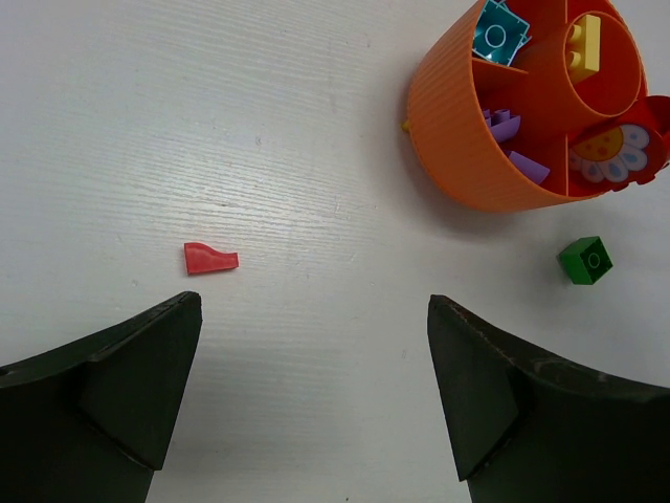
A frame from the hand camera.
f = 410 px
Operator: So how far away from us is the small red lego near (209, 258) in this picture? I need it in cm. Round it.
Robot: 26 cm.
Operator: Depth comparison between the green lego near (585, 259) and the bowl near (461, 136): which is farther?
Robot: The green lego.
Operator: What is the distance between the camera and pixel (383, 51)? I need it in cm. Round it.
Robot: 32 cm.
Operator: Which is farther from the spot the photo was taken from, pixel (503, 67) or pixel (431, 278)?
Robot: Pixel (431, 278).
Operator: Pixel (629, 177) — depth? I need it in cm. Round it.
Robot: 25 cm.
